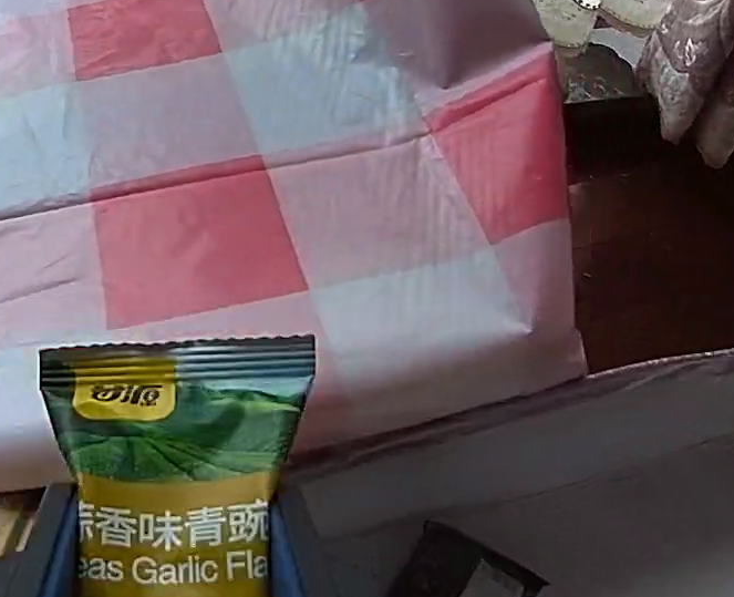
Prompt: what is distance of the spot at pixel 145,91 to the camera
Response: That's 23.4 cm.

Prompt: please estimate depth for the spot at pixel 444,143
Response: Roughly 22.8 cm.

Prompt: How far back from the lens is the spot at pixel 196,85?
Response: Close to 23.7 cm.

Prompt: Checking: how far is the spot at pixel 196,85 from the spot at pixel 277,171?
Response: Just about 5.2 cm.

